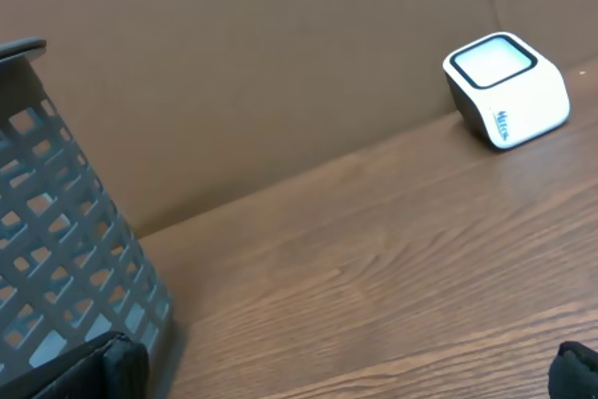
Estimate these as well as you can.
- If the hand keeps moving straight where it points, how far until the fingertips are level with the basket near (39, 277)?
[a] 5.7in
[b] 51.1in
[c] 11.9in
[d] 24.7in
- [a] 5.7in
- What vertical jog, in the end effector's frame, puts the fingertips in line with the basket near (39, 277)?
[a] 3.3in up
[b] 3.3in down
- [b] 3.3in down
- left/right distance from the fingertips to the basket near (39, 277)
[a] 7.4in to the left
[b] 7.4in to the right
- [a] 7.4in to the left
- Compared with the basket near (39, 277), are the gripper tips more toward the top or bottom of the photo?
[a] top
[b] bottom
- [b] bottom
